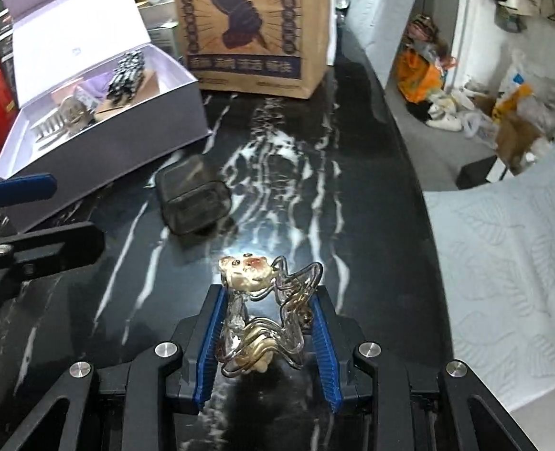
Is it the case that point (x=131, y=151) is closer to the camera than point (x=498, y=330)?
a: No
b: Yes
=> b
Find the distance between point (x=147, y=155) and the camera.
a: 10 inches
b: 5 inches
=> a
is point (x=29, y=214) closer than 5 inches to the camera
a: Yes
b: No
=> b
